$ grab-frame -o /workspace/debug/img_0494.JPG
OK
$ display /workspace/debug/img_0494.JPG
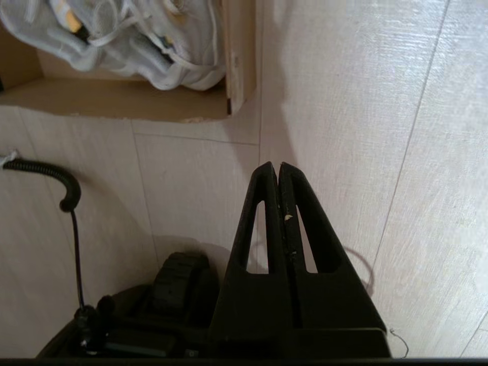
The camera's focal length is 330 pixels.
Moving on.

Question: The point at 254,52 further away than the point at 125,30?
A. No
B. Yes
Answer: B

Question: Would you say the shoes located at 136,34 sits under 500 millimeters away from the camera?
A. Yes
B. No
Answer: A

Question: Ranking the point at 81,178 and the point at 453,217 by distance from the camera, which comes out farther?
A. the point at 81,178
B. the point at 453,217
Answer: A

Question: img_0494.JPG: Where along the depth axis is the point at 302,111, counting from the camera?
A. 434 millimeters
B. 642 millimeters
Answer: A

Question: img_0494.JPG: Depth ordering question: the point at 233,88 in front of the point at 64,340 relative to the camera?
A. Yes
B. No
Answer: A

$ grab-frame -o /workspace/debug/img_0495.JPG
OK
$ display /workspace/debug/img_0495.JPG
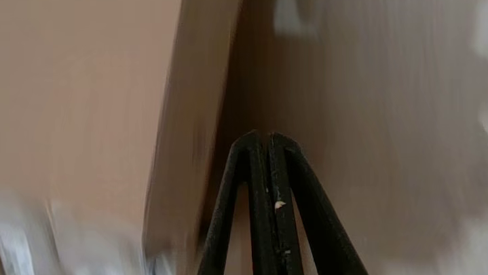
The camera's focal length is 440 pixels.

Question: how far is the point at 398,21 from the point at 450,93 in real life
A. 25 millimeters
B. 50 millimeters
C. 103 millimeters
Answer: B

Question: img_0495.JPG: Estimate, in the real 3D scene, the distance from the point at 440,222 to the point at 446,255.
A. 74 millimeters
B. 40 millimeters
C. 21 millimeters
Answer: C

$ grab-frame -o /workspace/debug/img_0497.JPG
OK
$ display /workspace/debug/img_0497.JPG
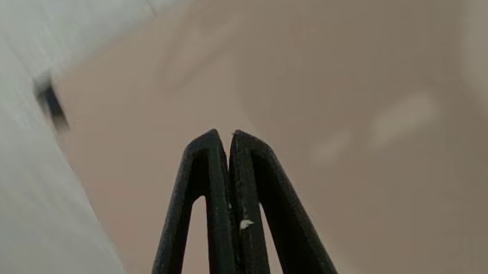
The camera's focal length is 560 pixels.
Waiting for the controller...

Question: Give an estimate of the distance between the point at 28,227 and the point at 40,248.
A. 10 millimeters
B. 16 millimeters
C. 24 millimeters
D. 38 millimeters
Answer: D

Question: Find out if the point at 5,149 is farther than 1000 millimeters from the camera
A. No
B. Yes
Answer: A

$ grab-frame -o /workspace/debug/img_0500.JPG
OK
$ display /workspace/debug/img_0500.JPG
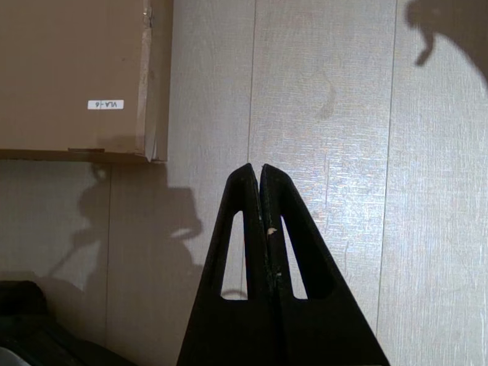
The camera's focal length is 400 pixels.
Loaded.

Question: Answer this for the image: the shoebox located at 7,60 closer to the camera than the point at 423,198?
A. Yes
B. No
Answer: A

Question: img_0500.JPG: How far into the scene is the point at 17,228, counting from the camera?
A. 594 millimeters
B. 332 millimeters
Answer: A

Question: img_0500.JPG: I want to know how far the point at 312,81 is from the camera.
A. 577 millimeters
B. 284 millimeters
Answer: A

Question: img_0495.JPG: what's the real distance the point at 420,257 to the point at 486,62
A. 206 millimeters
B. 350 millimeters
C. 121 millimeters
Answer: C

